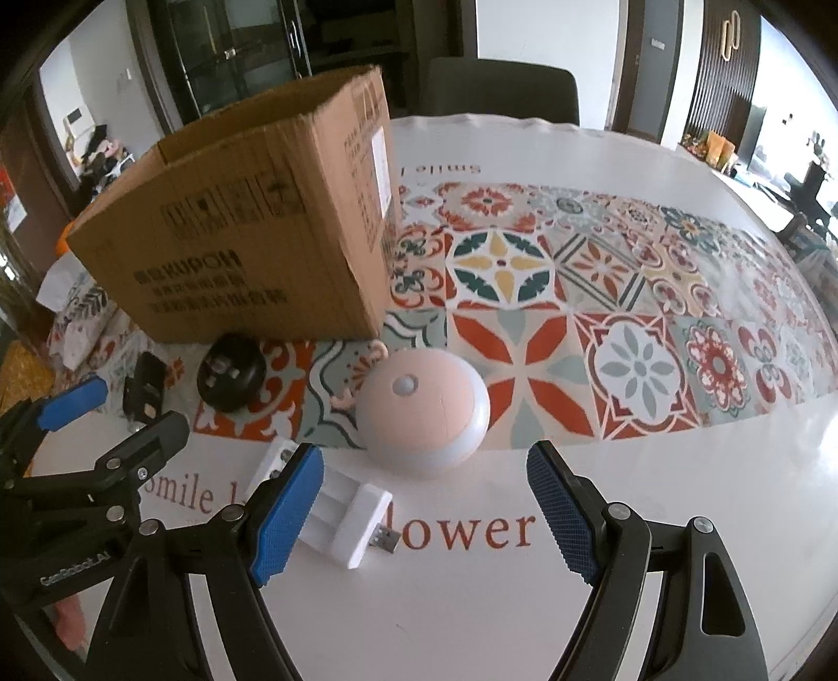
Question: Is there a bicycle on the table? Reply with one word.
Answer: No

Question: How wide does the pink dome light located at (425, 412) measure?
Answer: 7.0 cm

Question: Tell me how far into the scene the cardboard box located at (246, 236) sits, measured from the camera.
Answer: 13.4 cm

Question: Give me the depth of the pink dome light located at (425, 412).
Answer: 15.3 cm

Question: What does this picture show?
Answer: A black gripper with blue pads reaches over a table with a patterned cover, where a cardboard box, a round pink and white device, a white charger-like item and small black objects are sitting.

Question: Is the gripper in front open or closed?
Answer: The gripper is open.

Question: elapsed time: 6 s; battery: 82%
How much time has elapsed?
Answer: 6 seconds

